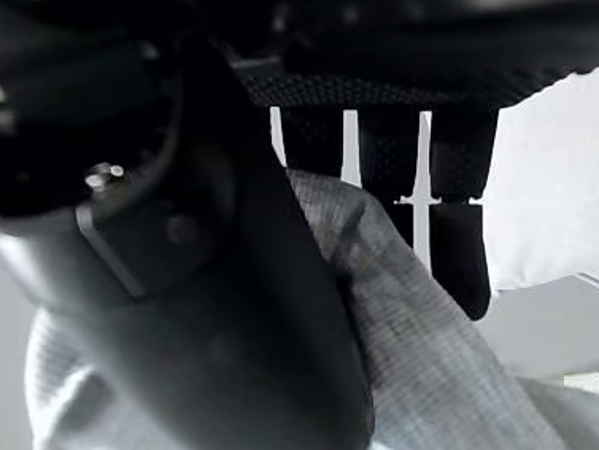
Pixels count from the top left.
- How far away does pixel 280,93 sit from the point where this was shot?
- Around 3.3 in.
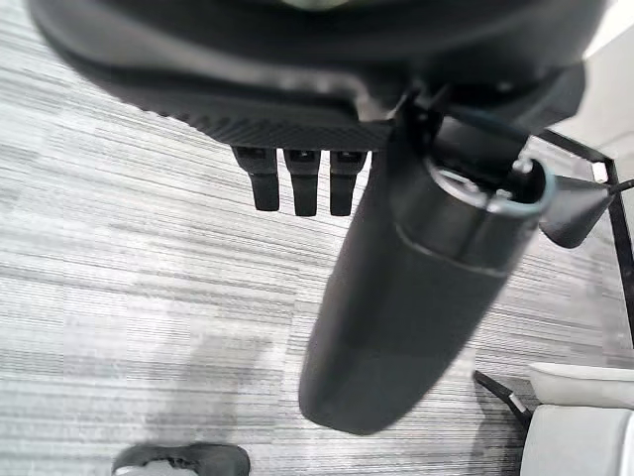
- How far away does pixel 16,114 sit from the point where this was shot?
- Around 20.6 in.
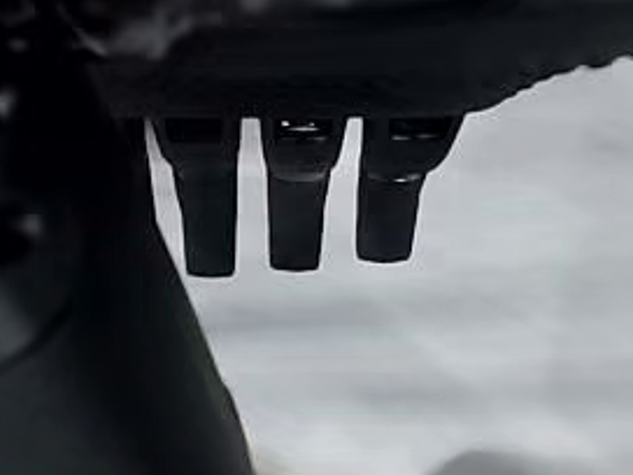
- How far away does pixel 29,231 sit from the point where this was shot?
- Around 2.0 in.
